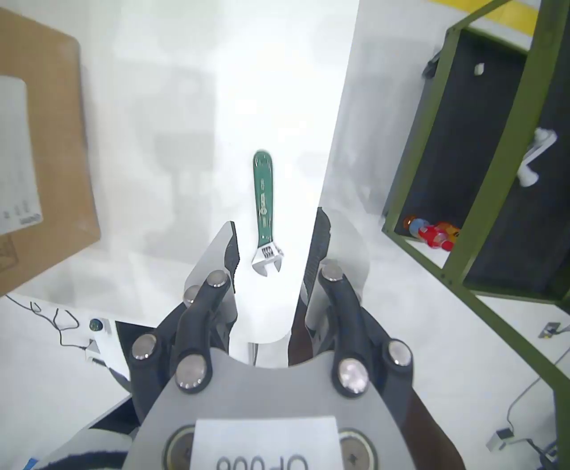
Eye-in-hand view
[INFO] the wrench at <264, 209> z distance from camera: 25.0 cm
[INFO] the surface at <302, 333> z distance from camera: 80.6 cm
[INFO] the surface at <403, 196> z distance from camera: 73.4 cm
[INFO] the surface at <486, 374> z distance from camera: 121.4 cm
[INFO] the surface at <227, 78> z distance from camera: 20.9 cm
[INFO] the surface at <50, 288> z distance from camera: 31.9 cm
